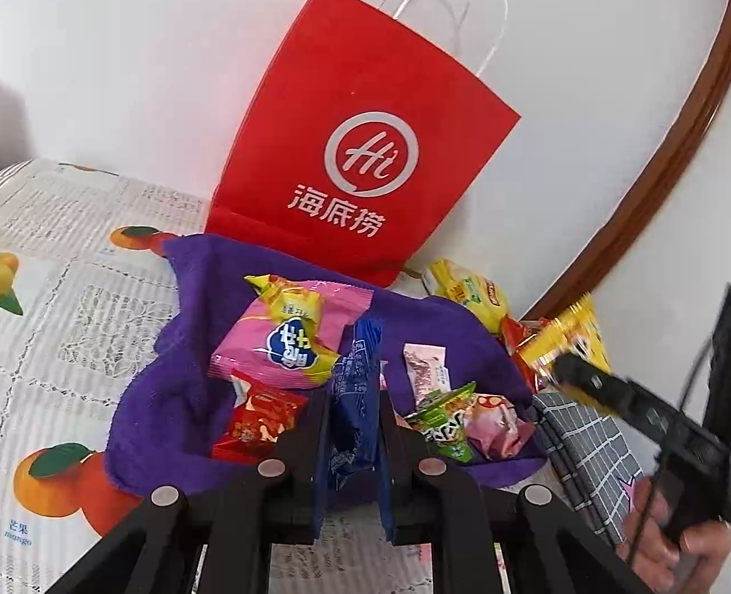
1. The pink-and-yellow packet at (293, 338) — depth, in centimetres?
22.5 centimetres.
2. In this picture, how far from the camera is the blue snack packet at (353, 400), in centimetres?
10.2 centimetres.
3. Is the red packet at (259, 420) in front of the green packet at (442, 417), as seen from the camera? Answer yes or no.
Yes.
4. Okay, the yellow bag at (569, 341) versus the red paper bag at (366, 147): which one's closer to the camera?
The yellow bag.
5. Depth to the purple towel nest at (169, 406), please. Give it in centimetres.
14.3 centimetres.
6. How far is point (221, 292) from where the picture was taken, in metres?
0.266 metres.
